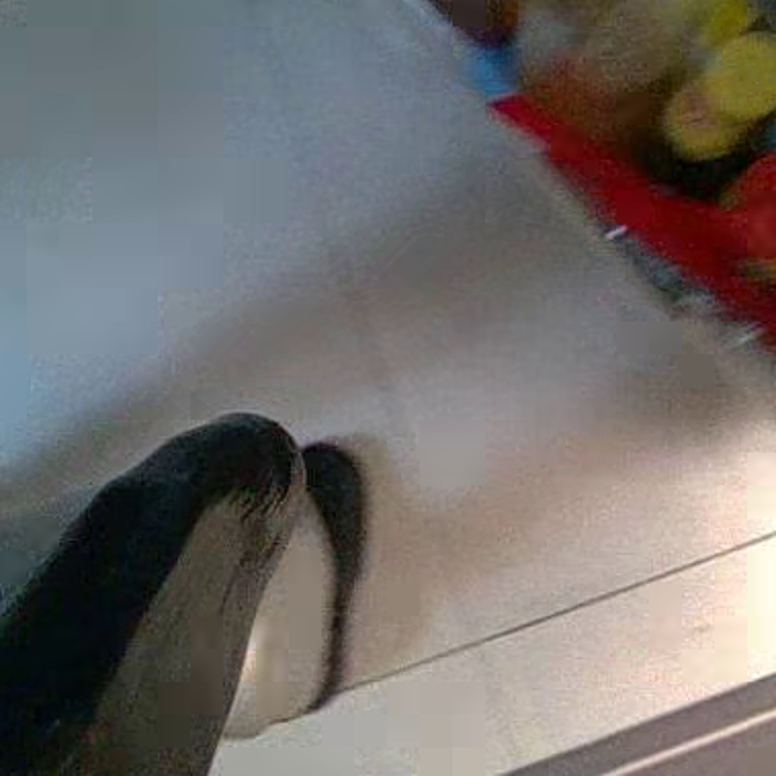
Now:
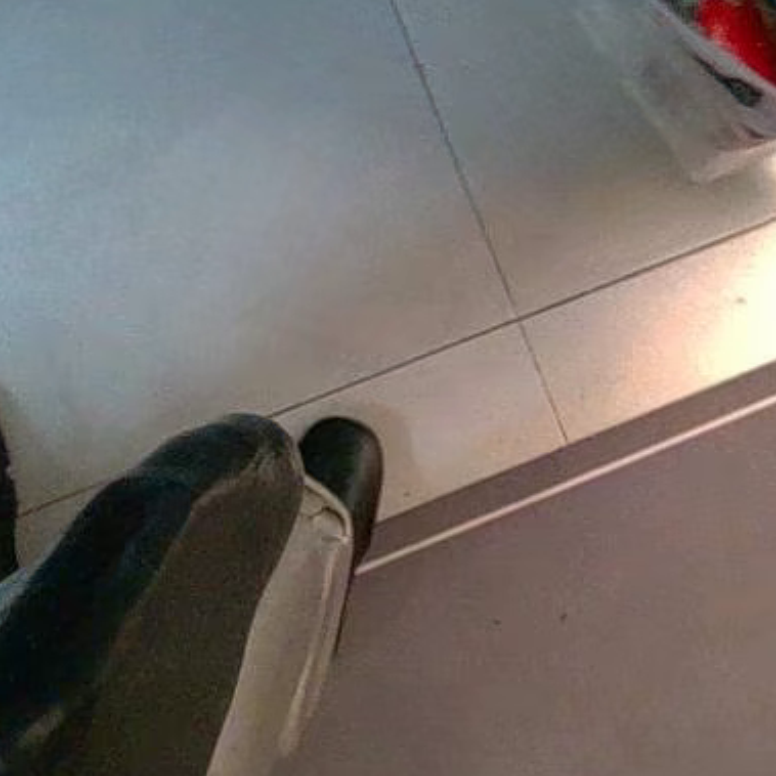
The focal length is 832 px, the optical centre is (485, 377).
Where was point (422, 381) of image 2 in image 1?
[375, 703]
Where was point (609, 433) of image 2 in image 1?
[563, 768]
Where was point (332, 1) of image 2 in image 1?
[297, 317]
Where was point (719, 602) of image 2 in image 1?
out of view
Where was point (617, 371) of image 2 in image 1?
[575, 698]
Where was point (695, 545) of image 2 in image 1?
out of view
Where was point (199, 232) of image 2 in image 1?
hidden
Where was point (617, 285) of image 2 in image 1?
[579, 610]
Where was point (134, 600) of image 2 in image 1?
on the gripper
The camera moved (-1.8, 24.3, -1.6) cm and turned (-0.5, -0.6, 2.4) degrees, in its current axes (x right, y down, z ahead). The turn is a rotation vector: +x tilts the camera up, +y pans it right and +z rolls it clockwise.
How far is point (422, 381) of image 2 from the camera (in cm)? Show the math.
Match in image 1: (375, 703)
Lens distortion: small
With the camera's turn undone = (375, 703) rotated by (0.5, 0.6, -2.4) degrees = (398, 698)
Shift in y = 698 − 381 = 317 px
Pixels from centre = 698 − 377 = 321 px
Depth = (focal length × move down − pixels from centre × move ahead) ÷ shift = (832 × 24.3 − 321 × (-1.6)) ÷ 317 = (20217.6 − (-513.6)) ÷ 317 = 20731.2 ÷ 317 = 65.4 cm
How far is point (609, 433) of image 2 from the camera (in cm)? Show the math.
Match in image 1: (563, 768)
Lens distortion: small
With the camera's turn undone = (563, 768) rotated by (0.5, 0.6, -2.4) degrees = (588, 756)
Shift in y = 756 − 433 = 323 px
Pixels from centre = 756 − 377 = 379 px
Depth = (focal length × move down − pixels from centre × move ahead) ÷ shift = (832 × 24.3 − 379 × (-1.6)) ÷ 323 = (20217.6 − (-606.4)) ÷ 323 = 20824 ÷ 323 = 64.5 cm
